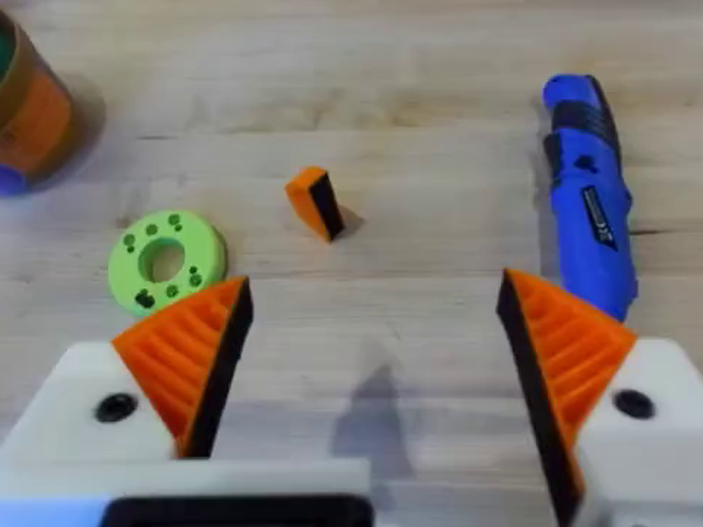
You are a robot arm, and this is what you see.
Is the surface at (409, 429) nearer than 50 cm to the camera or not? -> Yes
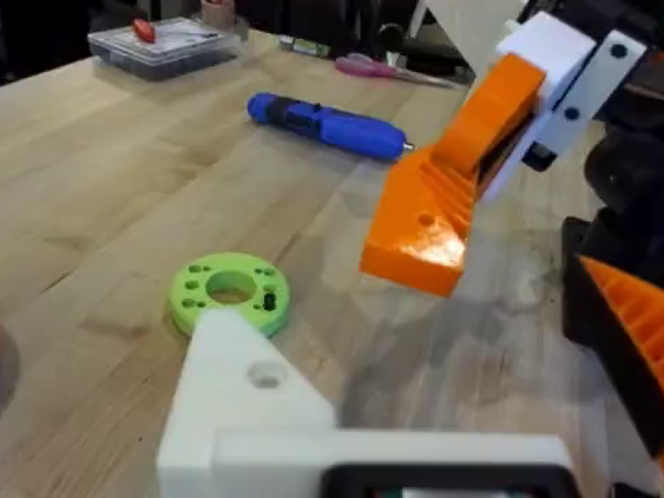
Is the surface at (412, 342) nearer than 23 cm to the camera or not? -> No
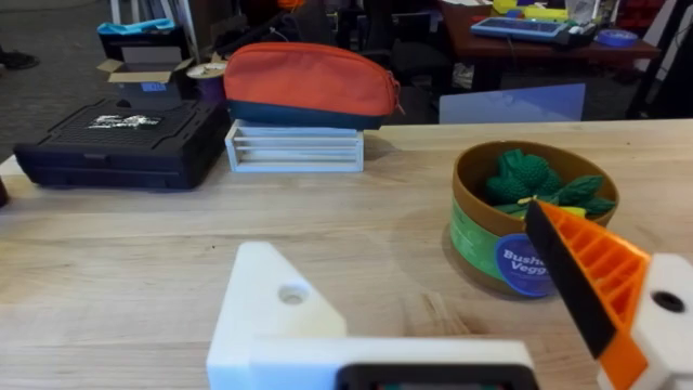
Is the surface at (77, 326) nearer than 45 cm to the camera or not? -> Yes
